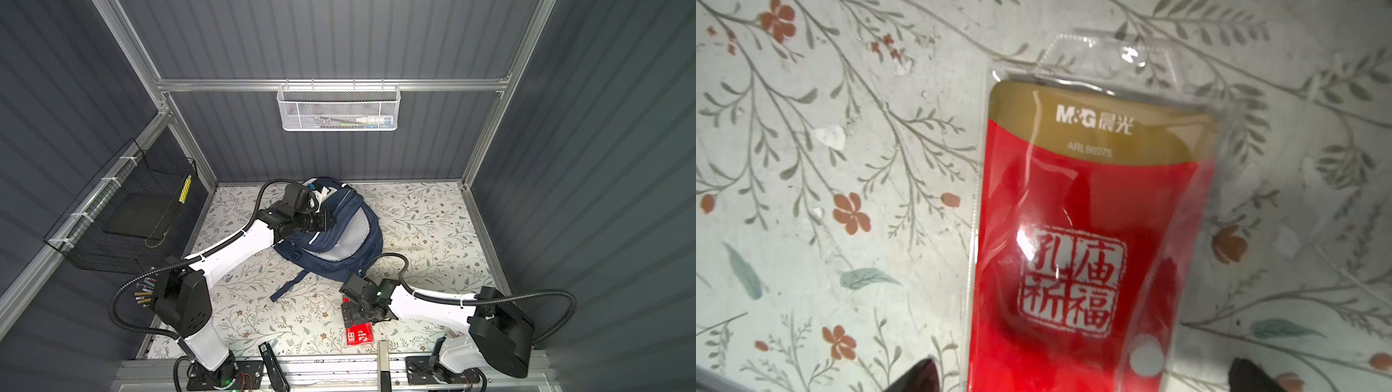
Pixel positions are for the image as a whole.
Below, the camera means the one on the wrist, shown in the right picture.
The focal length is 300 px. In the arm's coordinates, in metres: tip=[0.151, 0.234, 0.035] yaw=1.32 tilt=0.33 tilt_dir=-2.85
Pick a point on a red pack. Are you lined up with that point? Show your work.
Red pack: at (1091, 270)
Spot straight below the gripper: (1090, 346)
Error right in the picture ≈ 0.000 m
Error up in the picture ≈ 0.028 m
Picture right, in the arm's axes = (cos(yaw), sin(yaw)) = (cos(1.32), sin(1.32)) = (0.248, 0.969)
Picture up, in the arm's axes = (-sin(yaw), cos(yaw)) = (-0.969, 0.248)
Move = error right · picture right + error up · picture up = 0.000 · (0.248, 0.969) + 0.028 · (-0.969, 0.248) = (-0.027, 0.007) m
Goal = tip + move = (0.151, 0.234) + (-0.027, 0.007) = (0.124, 0.241) m
Distance to move = √((-0.027)² + 0.007²) = 0.028 m
Lined up (within 0.02 m)? 0.028 ≥ 0.02, so no
